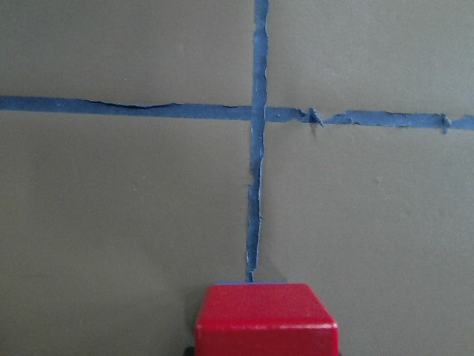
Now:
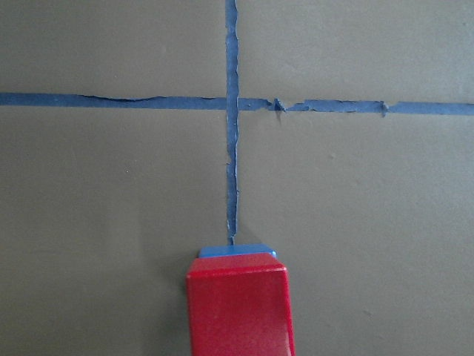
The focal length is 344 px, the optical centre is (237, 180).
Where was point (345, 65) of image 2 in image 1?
[398, 69]
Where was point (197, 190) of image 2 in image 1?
[212, 214]
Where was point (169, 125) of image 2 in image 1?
[183, 137]
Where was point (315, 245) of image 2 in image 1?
[352, 287]
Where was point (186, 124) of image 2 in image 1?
[203, 136]
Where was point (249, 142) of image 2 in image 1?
[277, 159]
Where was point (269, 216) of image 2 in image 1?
[296, 250]
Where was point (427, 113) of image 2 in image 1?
out of view
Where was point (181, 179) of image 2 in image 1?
[195, 200]
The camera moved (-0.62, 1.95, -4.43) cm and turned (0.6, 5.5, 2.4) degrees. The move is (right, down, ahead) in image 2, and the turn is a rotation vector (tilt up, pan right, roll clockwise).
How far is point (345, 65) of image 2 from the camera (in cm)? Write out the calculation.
In image 1: (398, 69)
Lens distortion: small
Without the rotation = (398, 69) rotated by (-0.6, -5.5, -2.4) degrees = (354, 71)
Shift in x = 354 - 345 = 9 px, too small to triangulate
Depth by eye ~ 30.6 cm
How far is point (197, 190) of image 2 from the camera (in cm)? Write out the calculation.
In image 1: (212, 214)
Lens distortion: small
Without the rotation = (212, 214) rotated by (-0.6, -5.5, -2.4) degrees = (180, 220)
Shift in y = 220 - 190 = 30 px
Pixels from centre = 220 - 180 = 40 px
Depth = (focal length * move down - pixels from centre * move ahead) / shift = (344 * 1.95 - 40 * (-4.43)) / 30 = (670.8 - (-177.2)) / 30 = 848 / 30 = 28.3 cm
